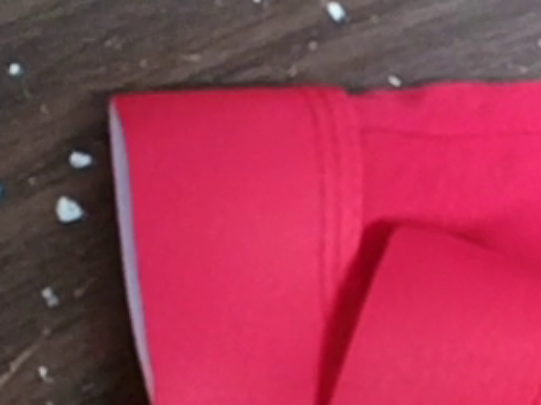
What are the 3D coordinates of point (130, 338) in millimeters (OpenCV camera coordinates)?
(-20, 18, 87)

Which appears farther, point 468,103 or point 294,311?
point 468,103

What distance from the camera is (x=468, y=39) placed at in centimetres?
11.7

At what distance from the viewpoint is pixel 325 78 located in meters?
0.105

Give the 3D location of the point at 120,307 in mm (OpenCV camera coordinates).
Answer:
(-21, 14, 88)

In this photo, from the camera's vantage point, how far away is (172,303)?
8.3 centimetres

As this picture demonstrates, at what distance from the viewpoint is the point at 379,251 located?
0.093 m

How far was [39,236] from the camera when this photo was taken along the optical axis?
86 millimetres

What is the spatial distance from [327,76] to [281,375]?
0.049 m

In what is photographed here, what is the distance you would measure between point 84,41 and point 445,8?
0.066 m

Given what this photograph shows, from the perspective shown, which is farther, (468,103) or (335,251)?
(468,103)

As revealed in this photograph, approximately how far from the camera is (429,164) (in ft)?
0.340

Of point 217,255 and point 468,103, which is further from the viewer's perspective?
point 468,103

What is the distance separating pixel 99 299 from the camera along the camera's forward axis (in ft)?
0.286

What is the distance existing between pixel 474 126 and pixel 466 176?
0.033ft

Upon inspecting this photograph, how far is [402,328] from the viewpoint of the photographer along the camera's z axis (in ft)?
0.274

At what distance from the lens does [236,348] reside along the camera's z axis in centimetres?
8.3

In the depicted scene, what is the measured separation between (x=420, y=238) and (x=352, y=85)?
0.100ft

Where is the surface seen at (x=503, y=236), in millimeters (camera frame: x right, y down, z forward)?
(39, 5, 105)

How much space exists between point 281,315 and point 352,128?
0.029 m

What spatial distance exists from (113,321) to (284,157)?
0.032 m
